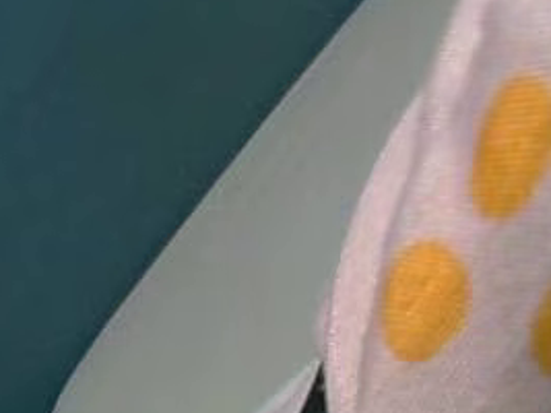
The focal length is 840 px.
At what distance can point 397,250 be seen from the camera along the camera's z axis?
6.2cm

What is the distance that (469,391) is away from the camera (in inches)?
2.24

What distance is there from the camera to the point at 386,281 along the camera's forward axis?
6.2 cm

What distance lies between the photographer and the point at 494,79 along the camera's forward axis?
0.192 ft

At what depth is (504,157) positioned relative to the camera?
57 mm

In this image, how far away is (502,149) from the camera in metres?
0.057

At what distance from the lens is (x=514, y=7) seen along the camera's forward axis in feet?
0.193

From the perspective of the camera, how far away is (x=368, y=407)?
6.2cm

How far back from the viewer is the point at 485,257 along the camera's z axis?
0.057 m
